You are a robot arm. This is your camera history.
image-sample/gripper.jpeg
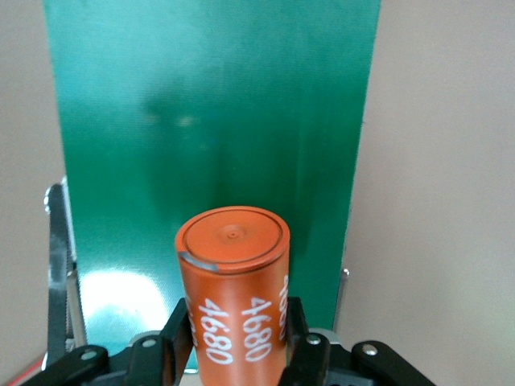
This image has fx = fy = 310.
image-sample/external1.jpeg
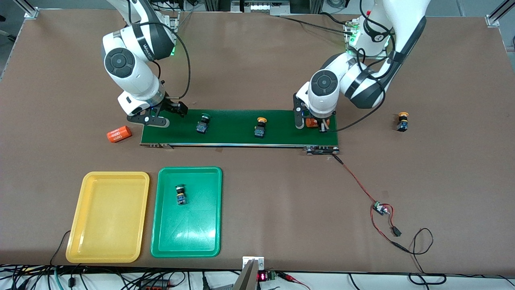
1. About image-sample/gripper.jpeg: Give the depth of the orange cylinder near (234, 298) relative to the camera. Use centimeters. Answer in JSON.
{"answer_cm": 11.1}
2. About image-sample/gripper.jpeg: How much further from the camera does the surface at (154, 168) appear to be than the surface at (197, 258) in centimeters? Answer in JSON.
{"answer_cm": 4.5}
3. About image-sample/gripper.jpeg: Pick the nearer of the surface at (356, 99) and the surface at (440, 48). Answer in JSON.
{"answer": "surface at (356, 99)"}
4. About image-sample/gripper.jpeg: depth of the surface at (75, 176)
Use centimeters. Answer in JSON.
{"answer_cm": 15.5}
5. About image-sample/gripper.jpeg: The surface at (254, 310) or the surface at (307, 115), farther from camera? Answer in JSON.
{"answer": "surface at (307, 115)"}
